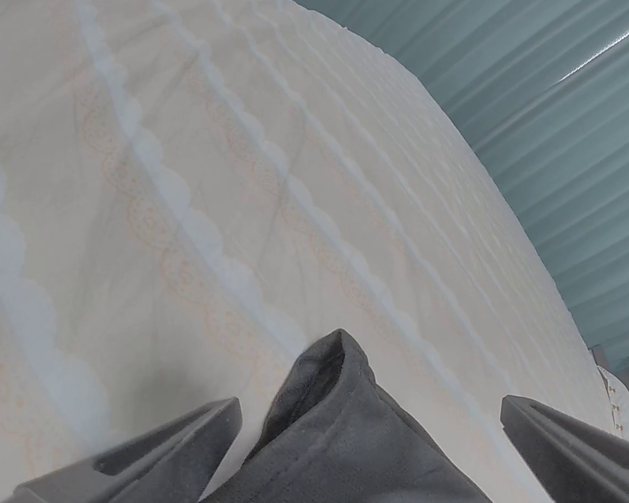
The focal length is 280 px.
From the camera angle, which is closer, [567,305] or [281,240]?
[281,240]

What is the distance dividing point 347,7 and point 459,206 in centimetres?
151.6

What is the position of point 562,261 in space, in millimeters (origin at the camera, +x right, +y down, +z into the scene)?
(1165, 33, 1032)

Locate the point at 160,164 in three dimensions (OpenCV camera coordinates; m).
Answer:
(-0.075, -0.042, 0.130)

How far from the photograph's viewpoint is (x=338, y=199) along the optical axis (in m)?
0.205

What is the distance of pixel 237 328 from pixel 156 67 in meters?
0.171

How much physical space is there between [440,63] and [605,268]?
4.143 feet

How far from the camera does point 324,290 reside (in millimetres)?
153

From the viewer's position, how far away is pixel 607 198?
0.829 metres

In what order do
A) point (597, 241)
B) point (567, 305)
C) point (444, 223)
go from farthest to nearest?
point (567, 305)
point (597, 241)
point (444, 223)

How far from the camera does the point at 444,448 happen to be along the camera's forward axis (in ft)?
0.453

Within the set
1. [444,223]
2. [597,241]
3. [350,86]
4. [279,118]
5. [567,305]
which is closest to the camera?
[279,118]

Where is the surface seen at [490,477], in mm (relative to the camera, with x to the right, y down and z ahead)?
(121, 166, 144)

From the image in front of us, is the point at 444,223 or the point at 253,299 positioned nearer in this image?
the point at 253,299

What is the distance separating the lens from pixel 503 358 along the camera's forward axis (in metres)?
0.244

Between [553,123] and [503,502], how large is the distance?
1.376 m

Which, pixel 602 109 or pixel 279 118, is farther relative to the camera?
pixel 602 109

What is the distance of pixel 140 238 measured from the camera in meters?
0.108

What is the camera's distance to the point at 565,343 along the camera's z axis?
0.503 metres

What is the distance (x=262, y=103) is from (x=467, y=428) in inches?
11.19

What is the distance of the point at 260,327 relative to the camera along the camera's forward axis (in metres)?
0.121

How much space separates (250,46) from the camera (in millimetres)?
244

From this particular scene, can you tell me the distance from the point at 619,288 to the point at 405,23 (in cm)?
169.1
